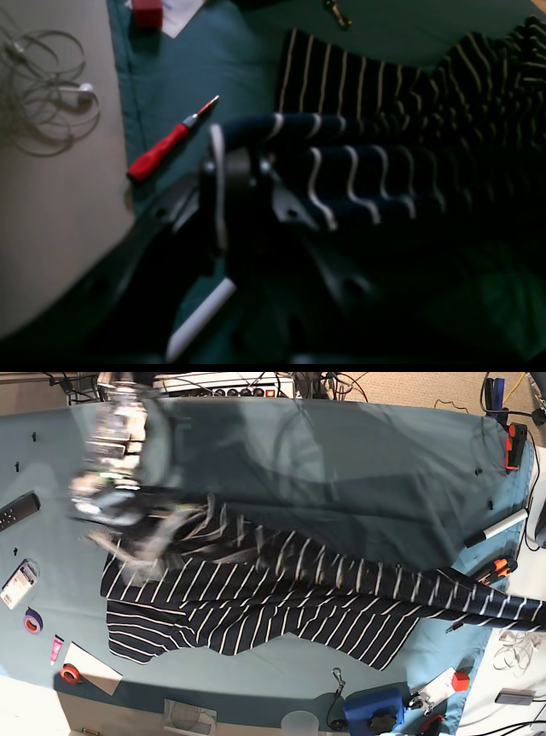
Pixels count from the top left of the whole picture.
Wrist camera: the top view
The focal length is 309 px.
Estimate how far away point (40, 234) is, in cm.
28.6
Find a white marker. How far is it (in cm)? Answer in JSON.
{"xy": [200, 320], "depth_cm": 29.4}
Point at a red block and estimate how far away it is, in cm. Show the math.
Pixel: (146, 5)
Edges: (131, 8), (162, 8)
Size in pixels = 162 - 131 = 31 px
Real size ≈ 3.4 cm
Depth = focal length * real size / size in pixels = 309 * 3.4 / 31 = 33.9 cm
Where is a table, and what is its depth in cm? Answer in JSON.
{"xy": [180, 70], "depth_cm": 36.3}
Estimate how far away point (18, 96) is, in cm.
31.3
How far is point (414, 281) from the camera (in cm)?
35.9
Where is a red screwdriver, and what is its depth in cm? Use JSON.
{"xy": [168, 141], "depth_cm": 32.6}
